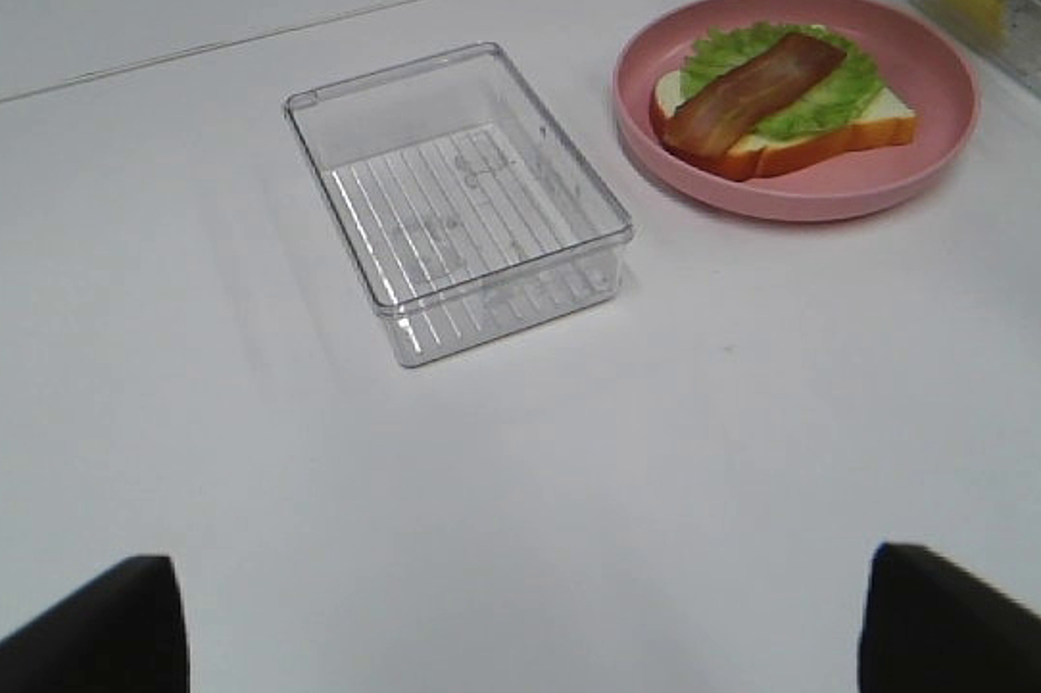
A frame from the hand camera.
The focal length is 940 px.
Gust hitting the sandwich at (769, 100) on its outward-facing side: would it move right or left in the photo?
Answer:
left
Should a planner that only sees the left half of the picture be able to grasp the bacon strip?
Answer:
no
